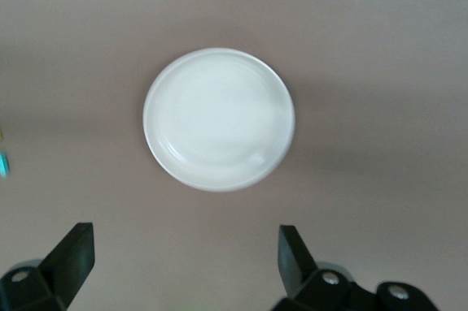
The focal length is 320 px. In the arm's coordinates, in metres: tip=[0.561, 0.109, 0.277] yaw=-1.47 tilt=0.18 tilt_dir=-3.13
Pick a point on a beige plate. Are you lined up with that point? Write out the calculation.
Beige plate: pixel (219, 118)
Spot straight below the gripper: (202, 102)
Gap right in the image ≈ 0.023 m
Gap up in the image ≈ -0.023 m
Image right, in the arm's axes = (cos(yaw), sin(yaw)) = (cos(-1.47), sin(-1.47)) = (0.101, -0.995)
Image up, in the arm's axes = (-sin(yaw), cos(yaw)) = (0.995, 0.101)
Move = gap right × image right + gap up × image up = 0.023 × (0.101, -0.995) + (-0.023) × (0.995, 0.101) = (-0.021, -0.025) m
Target = tip + move = (0.561, 0.109) + (-0.021, -0.025) = (0.540, 0.084) m
Length of the move = √((-0.021)² + (-0.025)²) = 0.033 m
Lined up (within 0.02 m)? 0.033 ≥ 0.02, so no
